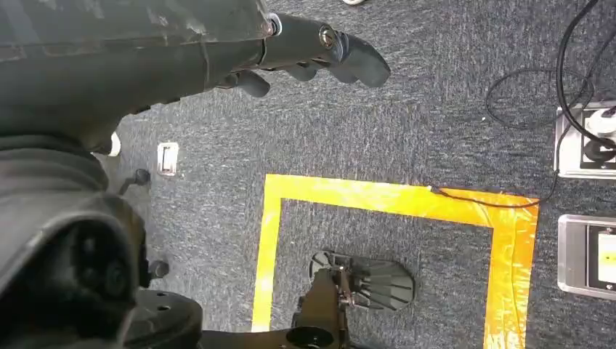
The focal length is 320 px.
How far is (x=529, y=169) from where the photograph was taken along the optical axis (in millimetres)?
568

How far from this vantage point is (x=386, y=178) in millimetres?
709

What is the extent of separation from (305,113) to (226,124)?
0.299 meters

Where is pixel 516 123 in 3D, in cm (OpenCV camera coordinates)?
(39.1, -9.9, 58.5)

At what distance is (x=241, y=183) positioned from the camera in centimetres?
94.5

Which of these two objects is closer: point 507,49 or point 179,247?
point 507,49

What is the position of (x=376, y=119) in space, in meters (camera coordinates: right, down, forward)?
(0.162, -0.132, 0.735)

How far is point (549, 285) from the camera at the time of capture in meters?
0.538

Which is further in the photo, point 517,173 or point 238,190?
point 238,190

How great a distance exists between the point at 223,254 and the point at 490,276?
0.711m

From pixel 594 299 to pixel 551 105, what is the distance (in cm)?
33.1

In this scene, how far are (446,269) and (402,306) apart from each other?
4.70 inches

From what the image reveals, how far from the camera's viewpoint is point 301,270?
80.8 cm

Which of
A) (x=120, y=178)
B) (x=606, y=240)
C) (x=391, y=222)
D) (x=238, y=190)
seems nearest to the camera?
(x=606, y=240)

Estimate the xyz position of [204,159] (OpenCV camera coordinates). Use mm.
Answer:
(-340, -55, 1047)

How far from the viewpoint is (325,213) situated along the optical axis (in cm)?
78.3

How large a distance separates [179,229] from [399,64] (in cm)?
86.7

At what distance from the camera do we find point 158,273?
1.110 m

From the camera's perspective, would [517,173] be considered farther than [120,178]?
No

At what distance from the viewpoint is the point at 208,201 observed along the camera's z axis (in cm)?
101.8

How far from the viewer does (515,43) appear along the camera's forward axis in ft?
1.950

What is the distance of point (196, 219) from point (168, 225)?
0.479 feet

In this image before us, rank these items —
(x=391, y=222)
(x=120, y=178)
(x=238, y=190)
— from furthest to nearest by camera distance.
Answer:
(x=120, y=178) > (x=238, y=190) > (x=391, y=222)
